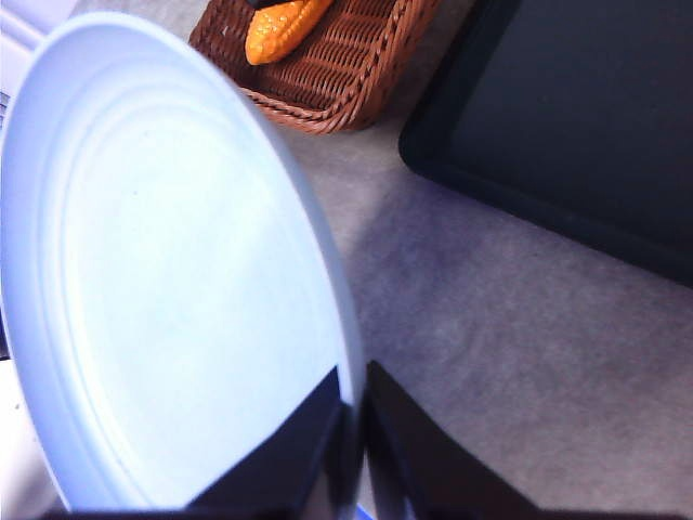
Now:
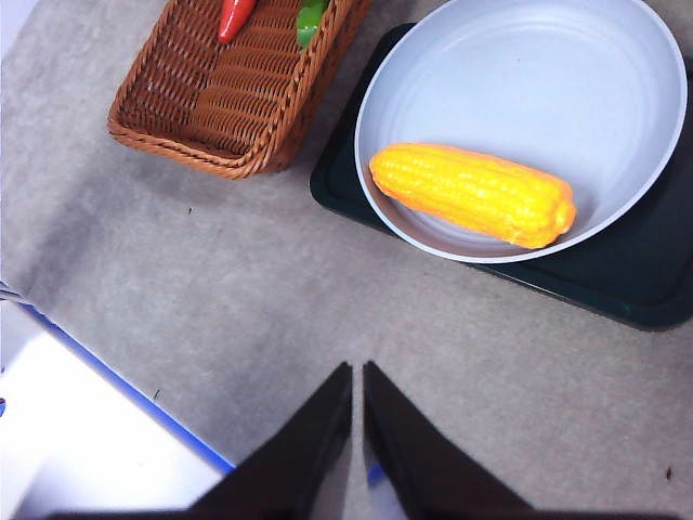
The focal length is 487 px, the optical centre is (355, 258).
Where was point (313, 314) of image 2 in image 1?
[395, 292]
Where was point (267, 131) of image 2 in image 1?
[359, 79]
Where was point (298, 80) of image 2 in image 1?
[396, 20]
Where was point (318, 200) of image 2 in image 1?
[407, 163]
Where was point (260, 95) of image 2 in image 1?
[345, 42]
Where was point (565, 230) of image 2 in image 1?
out of view
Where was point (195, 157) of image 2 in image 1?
[273, 108]
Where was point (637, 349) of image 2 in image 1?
out of view
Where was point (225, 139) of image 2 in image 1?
[303, 92]
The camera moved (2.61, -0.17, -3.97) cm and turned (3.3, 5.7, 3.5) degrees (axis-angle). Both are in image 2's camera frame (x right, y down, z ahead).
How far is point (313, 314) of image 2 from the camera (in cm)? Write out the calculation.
In image 1: (395, 292)
Lens distortion: small
Corrected for the turn = (395, 292) rotated by (-3.3, -5.7, -3.5) degrees = (349, 319)
Disparity in x = 349 - 313 = 36 px
Pixels from centre = 349 - 355 = -6 px
Depth = (focal length × move right - pixels from centre × move ahead) / disparity = (487 × 2.61 - (-6) × (-3.97)) / 36 = (1271.07 - 23.82) / 36 = 1247.25 / 36 = 34.6 cm
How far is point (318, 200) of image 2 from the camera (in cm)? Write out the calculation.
In image 1: (407, 163)
Lens distortion: small
Corrected for the turn = (407, 163) rotated by (-3.3, -5.7, -3.5) degrees = (353, 191)
Disparity in x = 353 - 318 = 35 px
Pixels from centre = 353 - 355 = -2 px
Depth = (focal length × move right - pixels from centre × move ahead) / disparity = (487 × 2.61 - (-2) × (-3.97)) / 35 = (1271.07 - 7.94) / 35 = 1263.13 / 35 = 36.1 cm
